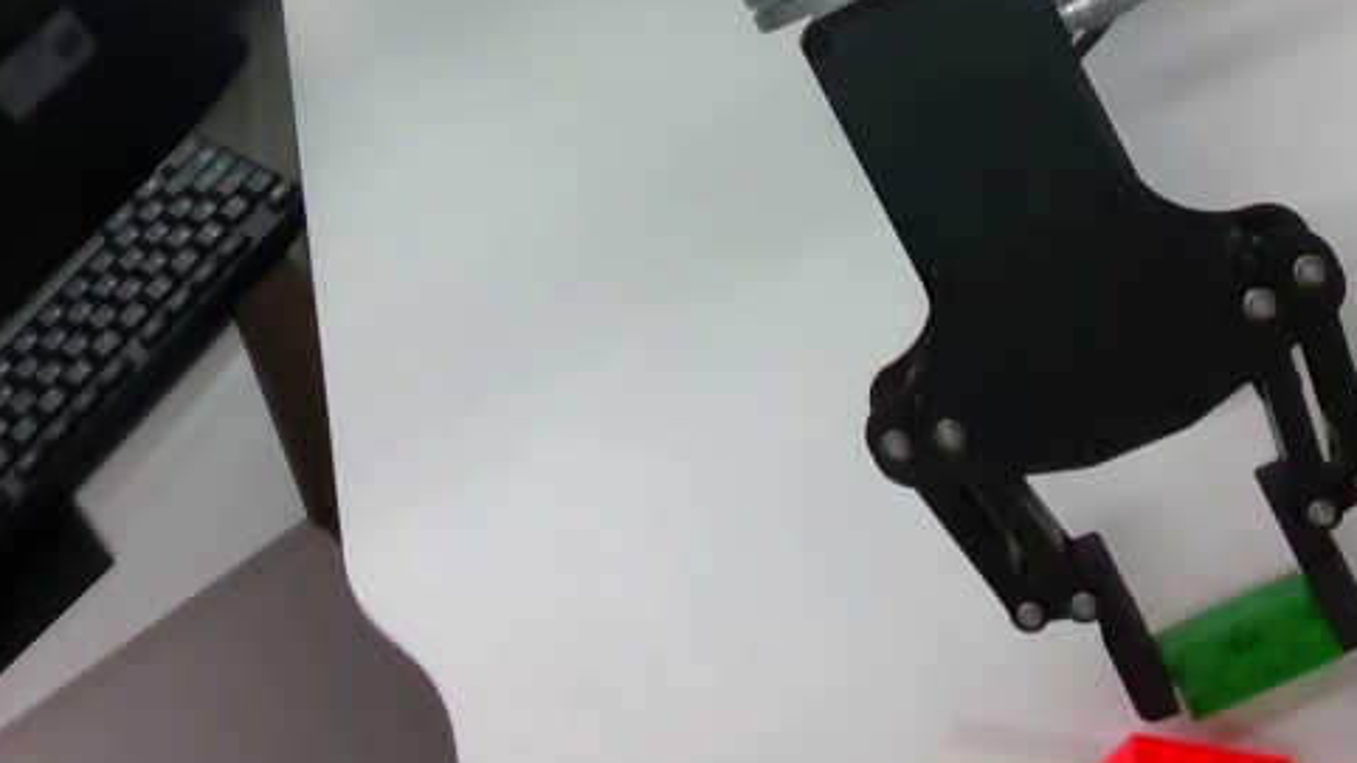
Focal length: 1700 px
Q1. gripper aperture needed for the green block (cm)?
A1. 1.9 cm

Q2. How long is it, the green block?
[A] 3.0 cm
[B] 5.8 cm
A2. A

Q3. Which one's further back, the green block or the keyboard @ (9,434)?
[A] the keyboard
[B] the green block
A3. A

